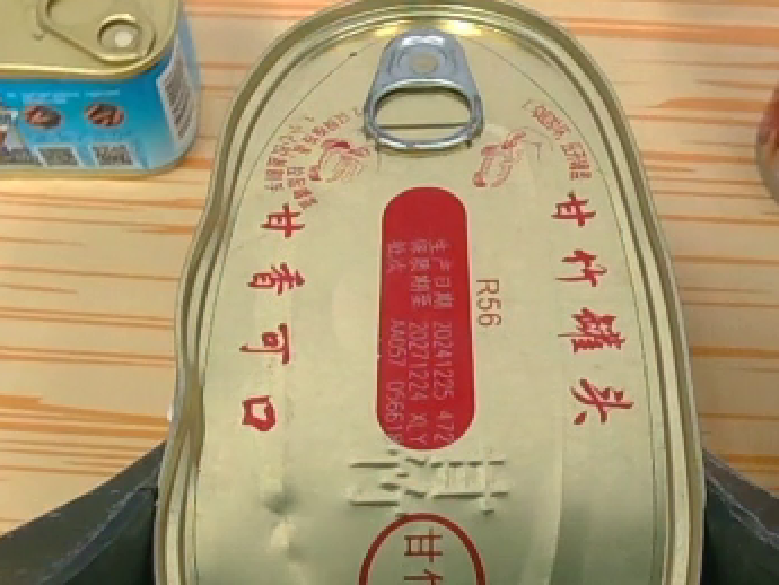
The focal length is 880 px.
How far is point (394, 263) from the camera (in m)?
0.126
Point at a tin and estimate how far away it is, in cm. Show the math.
Location: (427, 556)
Opposite edges: (175, 417), (699, 457)
Span in the image = √((699 − 175)² + (457 − 417)²) = 526 px
True span ≈ 6.7 cm
Distance from the camera = focal length × true span ÷ span in the image = 880 × 6.7 ÷ 526 = 11.2 cm
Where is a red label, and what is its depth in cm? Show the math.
Location: (427, 358)
Opposite edges: (380, 318), (468, 318)
Span in the image = 468 − 380 = 88 px
True span ≈ 1.2 cm
Distance from the camera = focal length × true span ÷ span in the image = 880 × 1.2 ÷ 88 = 12.0 cm
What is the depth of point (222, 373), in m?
0.116
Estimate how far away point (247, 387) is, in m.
0.116
